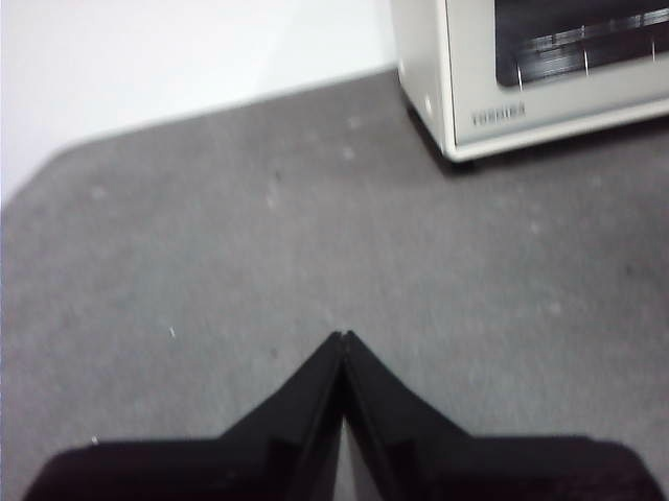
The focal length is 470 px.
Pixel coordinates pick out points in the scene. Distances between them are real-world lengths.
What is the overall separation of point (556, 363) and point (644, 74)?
0.243 metres

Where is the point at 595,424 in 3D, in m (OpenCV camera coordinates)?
(0.112, 0.077, 0.212)

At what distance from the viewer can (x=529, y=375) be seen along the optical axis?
0.781 feet

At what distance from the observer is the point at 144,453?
56mm

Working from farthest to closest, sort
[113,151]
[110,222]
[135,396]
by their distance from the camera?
[113,151]
[110,222]
[135,396]

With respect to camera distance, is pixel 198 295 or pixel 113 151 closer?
pixel 198 295

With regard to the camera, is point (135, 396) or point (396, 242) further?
point (396, 242)

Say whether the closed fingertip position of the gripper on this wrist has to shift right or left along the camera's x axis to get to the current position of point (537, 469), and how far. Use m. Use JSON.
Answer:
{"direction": "right", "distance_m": 0.020}

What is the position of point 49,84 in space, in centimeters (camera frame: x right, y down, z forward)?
(-39.3, -22.5, 63.9)

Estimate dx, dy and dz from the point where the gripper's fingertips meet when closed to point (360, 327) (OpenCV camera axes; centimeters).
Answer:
(1.0, 1.7, 16.3)

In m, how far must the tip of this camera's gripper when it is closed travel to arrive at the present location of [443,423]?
0.043

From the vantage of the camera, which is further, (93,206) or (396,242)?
(93,206)

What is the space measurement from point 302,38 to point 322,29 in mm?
29

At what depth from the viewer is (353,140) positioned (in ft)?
1.671

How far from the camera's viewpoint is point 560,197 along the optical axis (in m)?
0.352

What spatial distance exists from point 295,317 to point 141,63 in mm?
504

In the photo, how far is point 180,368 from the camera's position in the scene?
0.942ft

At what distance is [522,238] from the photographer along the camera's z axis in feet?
1.063

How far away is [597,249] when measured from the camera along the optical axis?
0.985 feet

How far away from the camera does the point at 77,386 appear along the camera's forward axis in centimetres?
29.2

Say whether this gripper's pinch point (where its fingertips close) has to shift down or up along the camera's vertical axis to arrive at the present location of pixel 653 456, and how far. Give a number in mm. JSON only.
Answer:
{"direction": "down", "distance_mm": 55}

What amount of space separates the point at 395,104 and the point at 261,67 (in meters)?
0.210

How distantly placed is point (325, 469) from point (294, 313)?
0.212 m

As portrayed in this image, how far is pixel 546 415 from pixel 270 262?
0.214 m

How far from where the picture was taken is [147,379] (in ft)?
0.935

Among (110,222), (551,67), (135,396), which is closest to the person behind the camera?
(135,396)

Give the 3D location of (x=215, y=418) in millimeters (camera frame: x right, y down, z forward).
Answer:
(-67, 89, 253)
